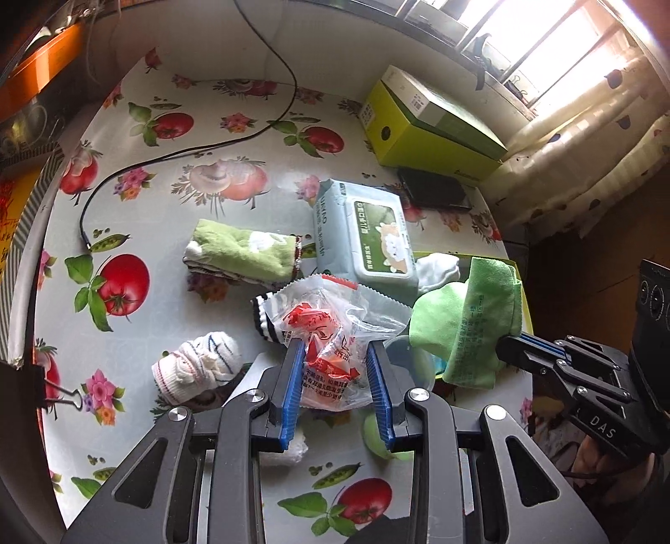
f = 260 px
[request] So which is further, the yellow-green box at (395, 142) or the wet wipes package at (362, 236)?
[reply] the yellow-green box
